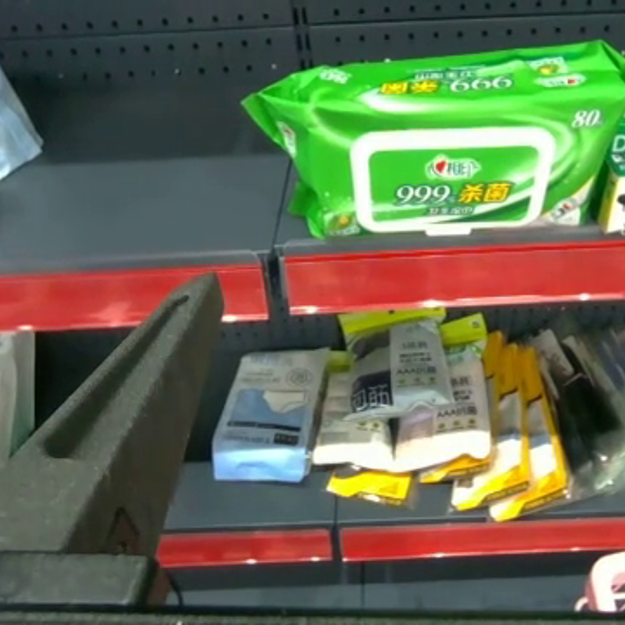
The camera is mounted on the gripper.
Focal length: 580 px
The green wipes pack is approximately 4.1 inches in width.
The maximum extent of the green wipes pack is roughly 7.3 inches.
